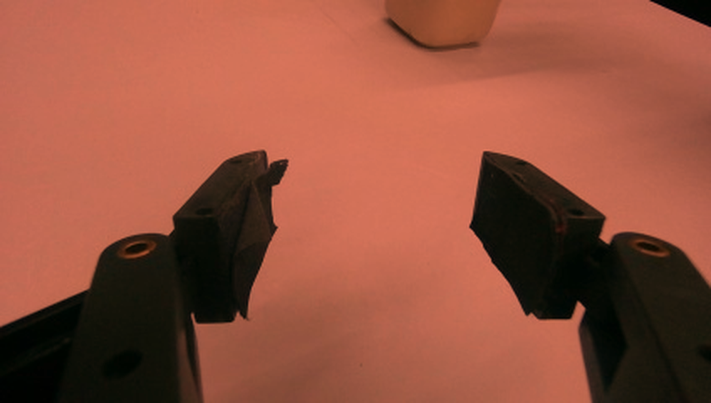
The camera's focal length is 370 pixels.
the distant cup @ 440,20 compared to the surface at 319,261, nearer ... the surface at 319,261
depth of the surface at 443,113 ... 251 millimeters
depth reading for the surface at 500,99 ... 277 millimeters
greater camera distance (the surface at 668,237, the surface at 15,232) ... the surface at 668,237
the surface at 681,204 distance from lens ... 224 millimeters
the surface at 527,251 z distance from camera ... 86 millimeters
